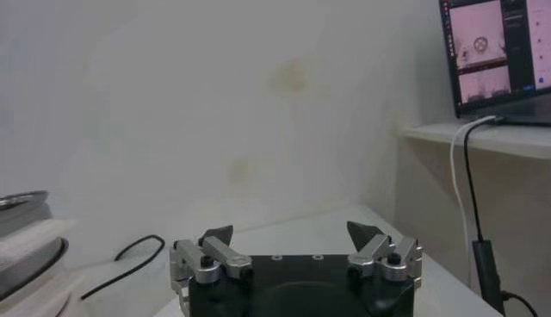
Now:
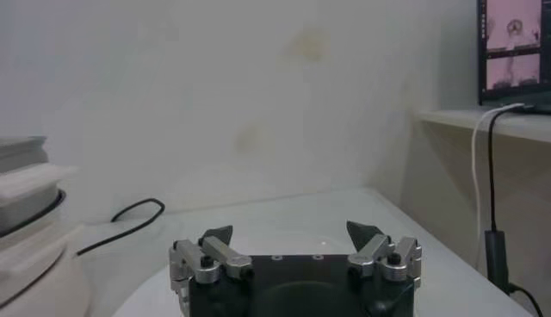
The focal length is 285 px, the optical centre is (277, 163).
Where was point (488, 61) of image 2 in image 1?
[460, 77]
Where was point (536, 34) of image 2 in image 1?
[502, 47]
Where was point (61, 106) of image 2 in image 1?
[61, 155]
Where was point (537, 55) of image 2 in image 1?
[506, 67]
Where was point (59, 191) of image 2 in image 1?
[62, 242]
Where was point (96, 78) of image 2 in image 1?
[92, 126]
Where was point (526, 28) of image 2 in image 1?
[492, 44]
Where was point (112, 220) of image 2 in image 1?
[115, 259]
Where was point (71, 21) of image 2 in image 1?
[66, 77]
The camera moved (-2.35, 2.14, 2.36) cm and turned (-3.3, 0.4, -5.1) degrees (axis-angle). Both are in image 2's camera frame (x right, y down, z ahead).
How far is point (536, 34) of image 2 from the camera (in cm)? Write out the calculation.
In image 1: (502, 47)
Lens distortion: small
Without the rotation = (502, 47) rotated by (3.3, -0.4, 5.1) degrees = (514, 49)
Disparity in x = 514 - 536 = -22 px
Pixels from centre = 514 - 277 = 237 px
Depth = (focal length * move right - pixels from centre * move ahead) / disparity = (285 * (-2.35) - 237 * 2.36) / (-22) = (-669.75 - 559.32) / (-22) = -1229.07 / (-22) = 55.9 cm
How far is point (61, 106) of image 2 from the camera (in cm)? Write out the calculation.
In image 1: (61, 155)
Lens distortion: small
Without the rotation = (61, 155) rotated by (3.3, -0.4, 5.1) degrees = (59, 119)
Disparity in y = 119 - 106 = 13 px
Pixels from centre = 119 - 163 = -44 px
Depth = (focal length * move down - pixels from centre * move ahead) / disparity = (285 * 2.14 - (-44) * 2.36) / 13 = (609.9 - (-103.84)) / 13 = 713.74 / 13 = 54.9 cm
